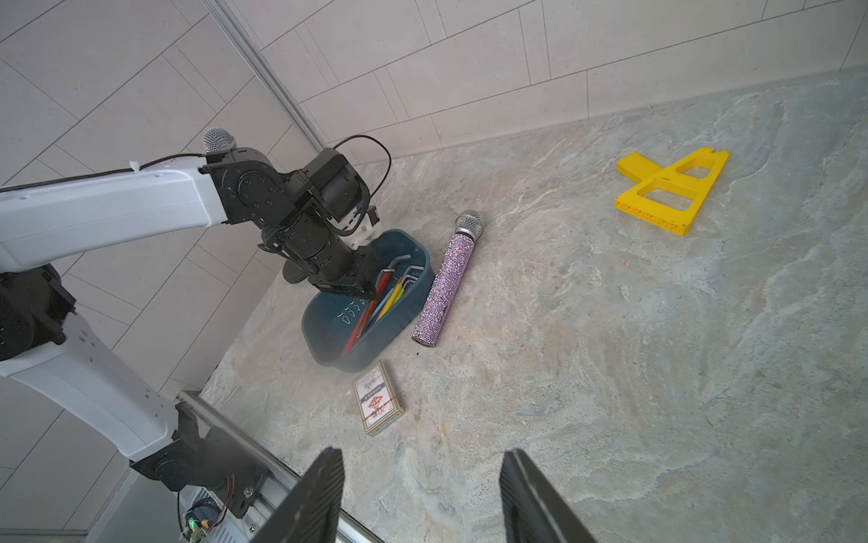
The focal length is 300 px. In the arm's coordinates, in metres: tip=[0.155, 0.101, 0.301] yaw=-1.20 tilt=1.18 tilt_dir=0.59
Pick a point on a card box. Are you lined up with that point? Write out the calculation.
Card box: pixel (378, 397)
Going straight down, the gripper lands at: (555, 515)
Gap right in the picture ≈ -0.215 m
Gap up in the picture ≈ 0.134 m
Picture right, in the arm's axes = (cos(yaw), sin(yaw)) = (cos(-1.20), sin(-1.20)) = (0.362, -0.932)
Picture up, in the arm's axes = (-sin(yaw), cos(yaw)) = (0.932, 0.362)
Move = gap right * picture right + gap up * picture up = -0.215 * (0.362, -0.932) + 0.134 * (0.932, 0.362) = (0.047, 0.249) m
New position = tip + move = (0.155, 0.101) + (0.047, 0.249) = (0.202, 0.350) m
Length of the move = sqrt(0.047^2 + 0.249^2) = 0.253 m
Lined up (within 0.02 m)? 0.253 >= 0.02, so no
